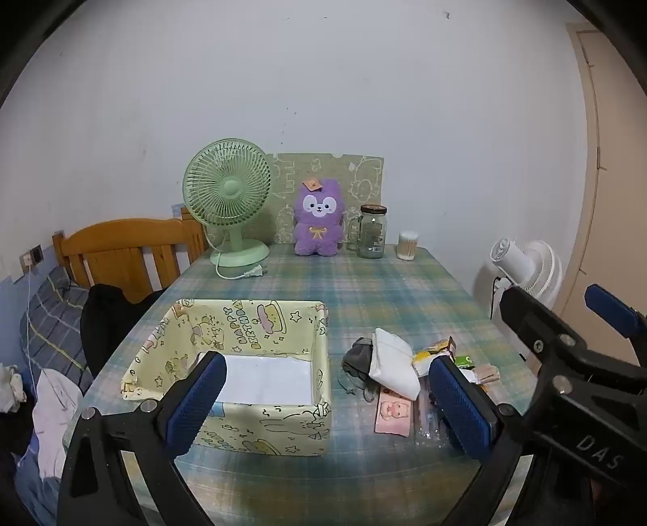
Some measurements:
Does the purple plush toy measure over 10 inches across? Answer in JSON.
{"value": false}
If the purple plush toy is the reference, is the yellow cartoon-print fabric box at pixel (252,327) farther from the camera or closer? Answer in JSON.
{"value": "closer"}
Measured from the camera, is the yellow cartoon-print fabric box at pixel (252,327) farther or closer than the green desk fan? Answer in JSON.
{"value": "closer"}
To drag the yellow cartoon-print fabric box at pixel (252,327) across to the green desk fan, does it go up or down in the image? Answer in JSON.
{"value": "up"}
On the screen, to get to the yellow cartoon-print fabric box at pixel (252,327), which vertical direction does the purple plush toy need to take? Answer in JSON.
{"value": "down"}
